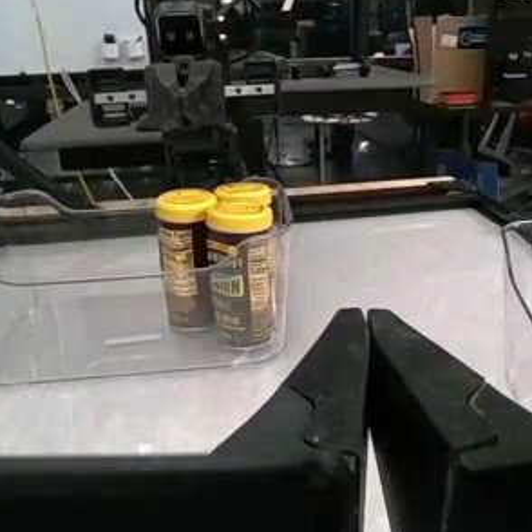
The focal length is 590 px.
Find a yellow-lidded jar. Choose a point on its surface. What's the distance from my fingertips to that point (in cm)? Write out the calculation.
Where the fingertips would meet: pixel (369, 333), depth: about 10.9 cm
Yellow-lidded jar: pixel (185, 205), depth: about 46.6 cm
Forward = object depth - fingertip depth = 46.6 - 10.9 = 35.7 cm
Right of the fingertips: about -11.1 cm
Down from the fingertips: about -4.0 cm
Straight-line distance = sqrt(forward^2 + right^2 + down^2) = sqrt(35.7^2 + (-11.1)^2 + (-4.0)^2) = 37.6 cm
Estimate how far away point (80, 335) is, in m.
0.44
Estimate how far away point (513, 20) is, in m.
1.99
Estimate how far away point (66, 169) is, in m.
1.08
